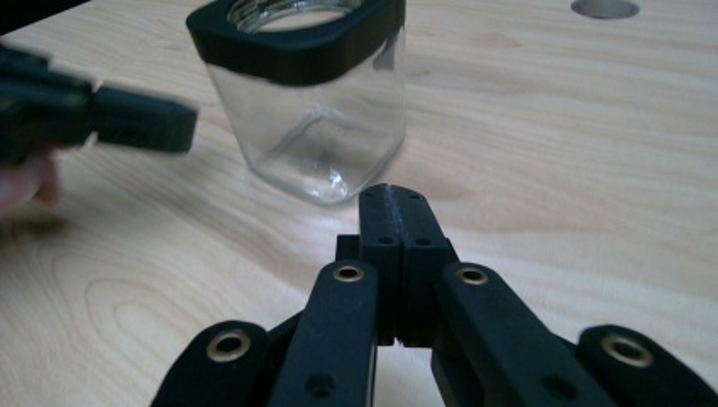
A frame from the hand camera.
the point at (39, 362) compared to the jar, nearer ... point at (39, 362)
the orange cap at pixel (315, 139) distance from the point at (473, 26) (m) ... can't see any orange cap
